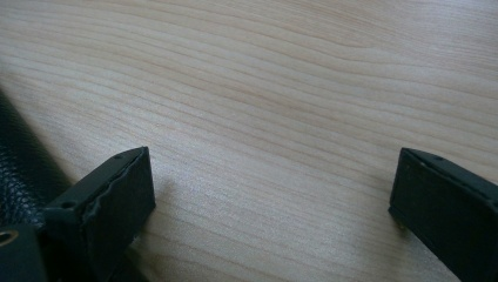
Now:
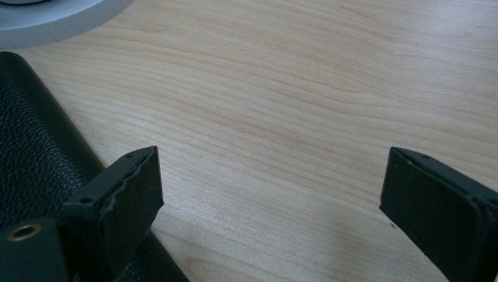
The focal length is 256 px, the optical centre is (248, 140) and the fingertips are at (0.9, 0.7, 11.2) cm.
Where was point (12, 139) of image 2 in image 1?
out of view
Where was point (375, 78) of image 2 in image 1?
[385, 30]
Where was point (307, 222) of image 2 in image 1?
[302, 206]
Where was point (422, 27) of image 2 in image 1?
out of view
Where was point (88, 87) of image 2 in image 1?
[32, 46]
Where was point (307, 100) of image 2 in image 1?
[302, 57]
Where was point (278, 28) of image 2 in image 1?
out of view
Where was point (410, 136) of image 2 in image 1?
[428, 100]
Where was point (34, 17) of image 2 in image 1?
out of view
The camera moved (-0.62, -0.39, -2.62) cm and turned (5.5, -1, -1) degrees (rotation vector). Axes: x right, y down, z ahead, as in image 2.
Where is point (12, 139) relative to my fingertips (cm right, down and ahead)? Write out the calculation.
Same point in image 1: out of view, so can't triangulate
Depth: about 12.1 cm
Right of the camera: about -11.3 cm
Down from the camera: about -0.1 cm
Offset = (right, down, depth) - fingertips = (-11.3, -0.1, 12.1) - (0.9, 0.7, 11.2) = (-12.2, -0.8, 0.9) cm
Between the fingers? no
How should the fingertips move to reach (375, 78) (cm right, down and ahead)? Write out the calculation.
Same point in image 1: (385, 30)
Lens distortion: small
Without the rotation = (385, 30) rotated by (-5.5, 1, 1) degrees = (388, 60)
Disparity in y = 60 - 78 = -18 px
Pixels from centre = 60 - 140 = -80 px
Depth = (focal length * move down - pixels from centre * move ahead) / disparity = (256 * (-0.39) - (-80) * (-2.62)) / (-18) = (-99.84 - 209.6) / (-18) = -309.44 / (-18) = 17.2 cm
Right of the camera = (x - centre x) * depth / focal length = (375 - 248) * 17.2 / 256 = 8.5 cm
Down from the camera = (y - centre y) * depth / focal length = (78 - 140) * 17.2 / 256 = -4.2 cm
Offset = (right, down, depth) - fingertips = (8.5, -4.2, 17.2) - (0.9, 0.7, 11.2) = (7.6, -4.9, 6.0) cm
Between the fingers? no
